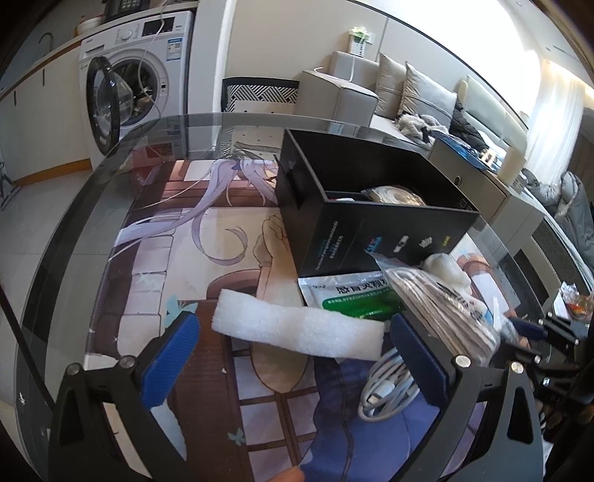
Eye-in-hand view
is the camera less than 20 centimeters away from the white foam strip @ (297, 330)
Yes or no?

yes

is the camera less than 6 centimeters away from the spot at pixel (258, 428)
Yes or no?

no

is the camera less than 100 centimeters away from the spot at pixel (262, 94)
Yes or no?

no

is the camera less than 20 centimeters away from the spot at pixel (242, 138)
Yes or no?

no

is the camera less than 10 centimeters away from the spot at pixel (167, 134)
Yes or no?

no

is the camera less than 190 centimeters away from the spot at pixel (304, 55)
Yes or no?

yes

